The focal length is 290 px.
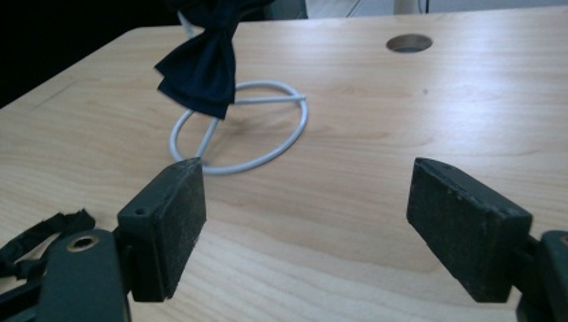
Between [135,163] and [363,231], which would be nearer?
[363,231]

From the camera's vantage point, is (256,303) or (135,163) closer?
(256,303)

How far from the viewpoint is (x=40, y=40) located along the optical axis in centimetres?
89.0

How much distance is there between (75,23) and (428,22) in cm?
113.2

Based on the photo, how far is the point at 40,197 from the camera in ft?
0.88

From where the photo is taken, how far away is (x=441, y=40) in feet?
1.06

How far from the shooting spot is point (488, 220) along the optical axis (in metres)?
0.07

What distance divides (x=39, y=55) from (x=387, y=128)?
109.1cm

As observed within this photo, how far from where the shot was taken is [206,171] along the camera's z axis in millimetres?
241

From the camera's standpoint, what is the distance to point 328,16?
2.18 m

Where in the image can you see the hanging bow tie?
[201, 71]

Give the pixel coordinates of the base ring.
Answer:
(295,132)

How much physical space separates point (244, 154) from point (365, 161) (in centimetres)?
10.0

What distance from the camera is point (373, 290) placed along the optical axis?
15.5cm

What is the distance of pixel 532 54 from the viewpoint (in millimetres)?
271

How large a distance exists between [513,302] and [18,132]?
0.52 meters

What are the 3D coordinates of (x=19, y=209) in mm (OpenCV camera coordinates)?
(-239, 45, 262)

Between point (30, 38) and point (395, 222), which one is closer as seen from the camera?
point (395, 222)

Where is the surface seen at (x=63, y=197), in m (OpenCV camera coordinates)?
(-0.199, 0.034, 0.261)
